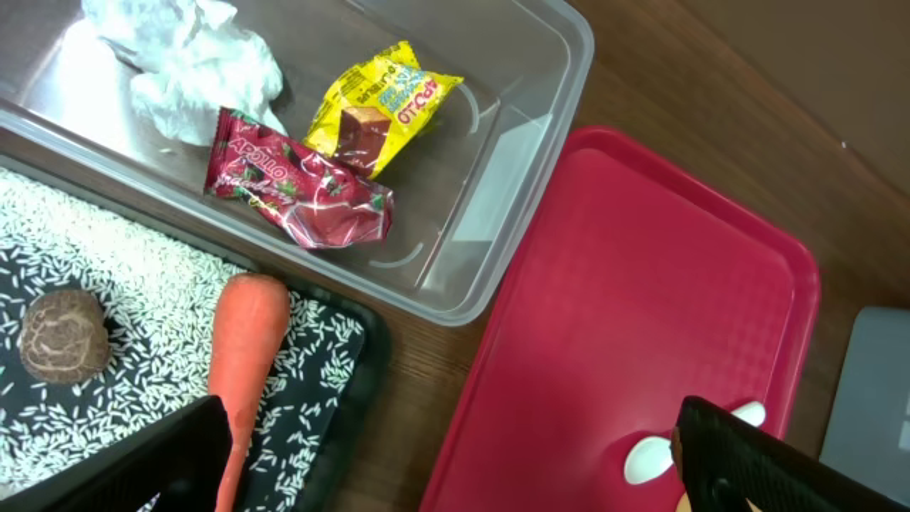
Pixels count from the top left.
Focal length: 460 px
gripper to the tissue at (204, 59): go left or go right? Left.
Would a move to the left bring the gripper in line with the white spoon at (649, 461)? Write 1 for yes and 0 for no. 0
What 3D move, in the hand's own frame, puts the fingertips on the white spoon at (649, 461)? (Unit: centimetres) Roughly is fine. 15cm to the right, 23cm down, 18cm forward.
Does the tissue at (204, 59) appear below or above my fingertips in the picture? Above.
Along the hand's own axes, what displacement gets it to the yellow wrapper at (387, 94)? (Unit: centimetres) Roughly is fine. 4cm to the left, 4cm up, 22cm forward.
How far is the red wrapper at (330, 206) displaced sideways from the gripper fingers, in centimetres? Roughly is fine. 7cm to the left.
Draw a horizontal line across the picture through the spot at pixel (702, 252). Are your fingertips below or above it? Below.
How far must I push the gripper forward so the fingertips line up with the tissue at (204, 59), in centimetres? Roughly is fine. 20cm.
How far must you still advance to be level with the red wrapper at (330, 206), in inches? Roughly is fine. 7in.
